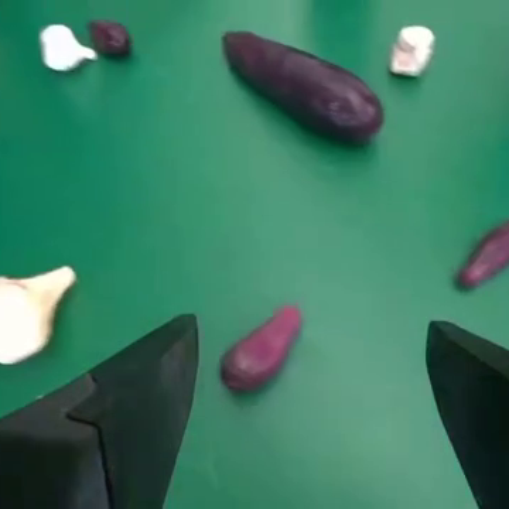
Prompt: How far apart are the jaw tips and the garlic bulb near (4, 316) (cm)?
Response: roughly 19.4 cm

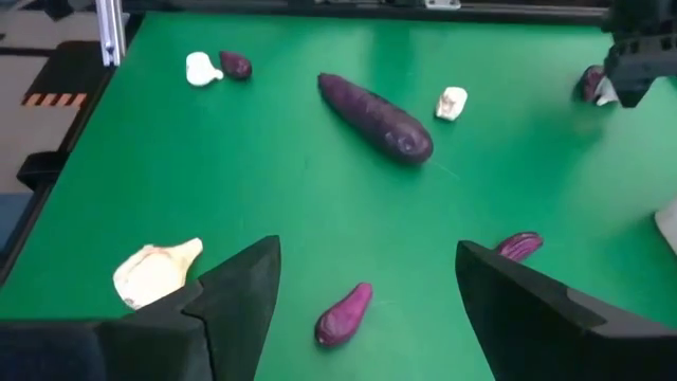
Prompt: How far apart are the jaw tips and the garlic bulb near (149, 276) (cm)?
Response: roughly 18.6 cm

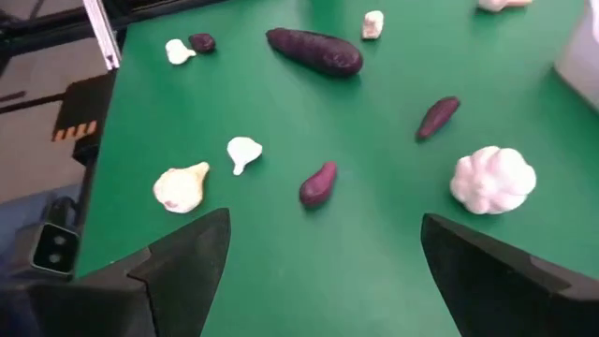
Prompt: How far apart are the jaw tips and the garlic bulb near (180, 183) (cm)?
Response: roughly 22.1 cm

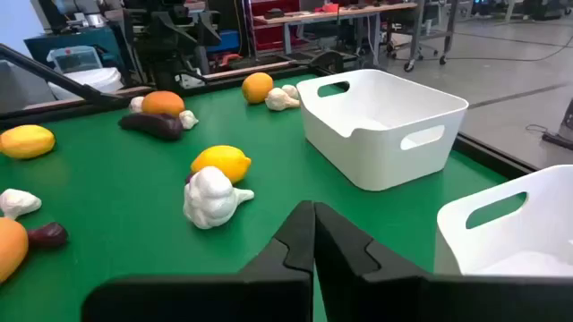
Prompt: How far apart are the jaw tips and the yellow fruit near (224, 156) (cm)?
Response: roughly 23.9 cm

